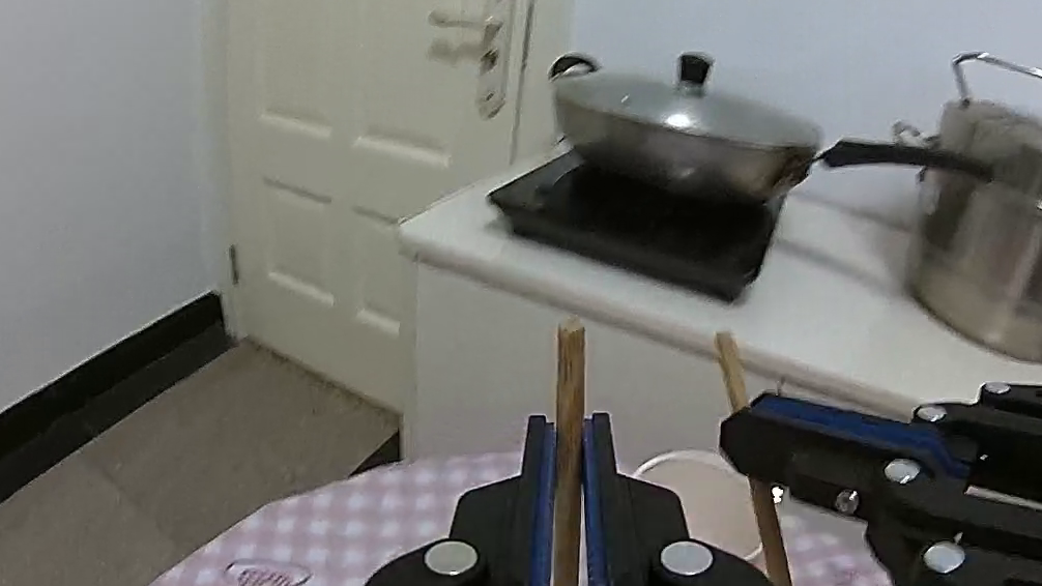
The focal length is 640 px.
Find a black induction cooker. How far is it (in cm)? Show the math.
Position in the image: (627, 227)
Opposite edges: (498, 187), (765, 257)
Apparent span = √((765 - 498)² + (257 - 187)²) = 276 px
Physical span ≈ 28.1 cm
Depth = focal length · physical span / apparent span = 640 · 28.1 / 276 = 65.2 cm
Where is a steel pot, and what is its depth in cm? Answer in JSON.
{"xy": [1020, 237], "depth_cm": 52.4}
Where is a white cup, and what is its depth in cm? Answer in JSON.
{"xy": [699, 496], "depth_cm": 34.1}
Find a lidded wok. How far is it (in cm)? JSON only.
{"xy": [678, 134], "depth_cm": 59.0}
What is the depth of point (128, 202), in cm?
130.0
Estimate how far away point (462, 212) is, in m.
0.70
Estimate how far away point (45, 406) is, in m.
1.15
